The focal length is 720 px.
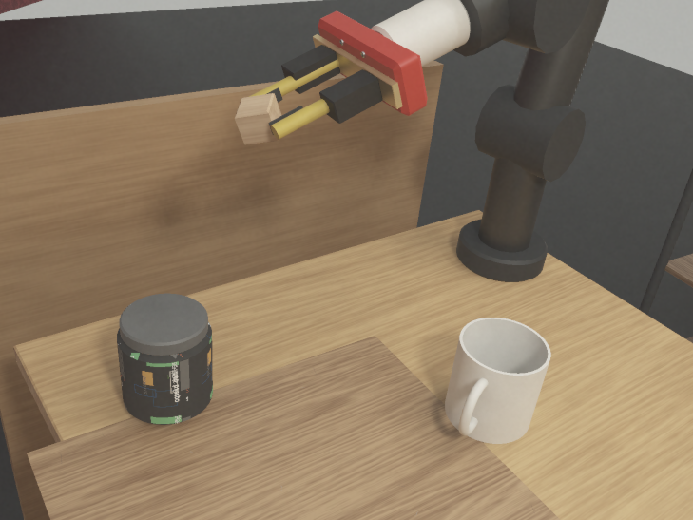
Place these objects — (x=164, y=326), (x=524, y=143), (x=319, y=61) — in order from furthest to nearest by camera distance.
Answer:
(x=524, y=143)
(x=164, y=326)
(x=319, y=61)

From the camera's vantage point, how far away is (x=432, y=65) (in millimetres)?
1164

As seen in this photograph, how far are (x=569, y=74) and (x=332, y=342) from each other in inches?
17.09

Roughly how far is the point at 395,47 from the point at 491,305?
1.509ft

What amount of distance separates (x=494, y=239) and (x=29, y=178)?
1.962 ft

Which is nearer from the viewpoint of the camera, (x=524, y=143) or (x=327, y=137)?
(x=524, y=143)

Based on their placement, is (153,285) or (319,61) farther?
(153,285)

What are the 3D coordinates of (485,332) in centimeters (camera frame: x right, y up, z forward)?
(14.8, -7.7, 76.5)

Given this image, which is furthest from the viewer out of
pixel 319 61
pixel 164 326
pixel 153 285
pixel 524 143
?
pixel 153 285

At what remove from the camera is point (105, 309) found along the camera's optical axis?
3.346 ft

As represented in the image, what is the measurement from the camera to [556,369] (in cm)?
84.4

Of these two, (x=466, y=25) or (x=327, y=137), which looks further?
(x=327, y=137)

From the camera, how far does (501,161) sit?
0.94m

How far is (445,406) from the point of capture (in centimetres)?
76.7

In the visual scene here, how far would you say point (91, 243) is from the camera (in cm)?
95.7

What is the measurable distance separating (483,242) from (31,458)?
2.056 ft

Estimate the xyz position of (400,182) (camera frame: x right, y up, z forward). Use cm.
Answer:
(9.4, 13.5, 124.9)

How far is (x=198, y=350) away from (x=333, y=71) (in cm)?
28.5

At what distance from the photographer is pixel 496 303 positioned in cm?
94.8

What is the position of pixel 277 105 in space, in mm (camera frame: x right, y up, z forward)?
(-57, 126, 592)

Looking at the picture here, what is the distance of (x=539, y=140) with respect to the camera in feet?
2.90

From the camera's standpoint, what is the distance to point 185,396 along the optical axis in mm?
697

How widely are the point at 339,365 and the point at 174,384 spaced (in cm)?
20.3
